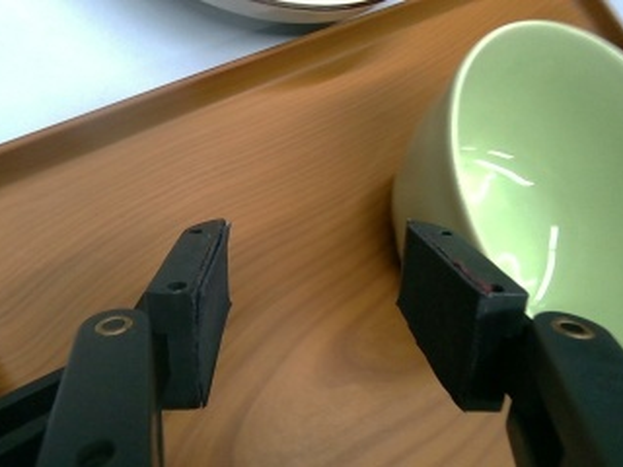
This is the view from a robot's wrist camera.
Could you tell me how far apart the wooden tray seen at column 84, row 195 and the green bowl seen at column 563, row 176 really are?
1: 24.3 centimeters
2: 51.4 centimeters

1

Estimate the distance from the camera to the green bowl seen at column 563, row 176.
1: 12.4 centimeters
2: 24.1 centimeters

2

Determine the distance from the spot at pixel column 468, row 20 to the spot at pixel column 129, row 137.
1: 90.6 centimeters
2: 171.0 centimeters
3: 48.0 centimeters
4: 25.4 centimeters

4

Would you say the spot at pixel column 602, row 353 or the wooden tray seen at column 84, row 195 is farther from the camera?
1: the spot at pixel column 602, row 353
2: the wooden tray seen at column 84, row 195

2

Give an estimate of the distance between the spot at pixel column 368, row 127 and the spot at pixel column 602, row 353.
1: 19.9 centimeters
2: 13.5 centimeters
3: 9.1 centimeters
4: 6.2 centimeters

1

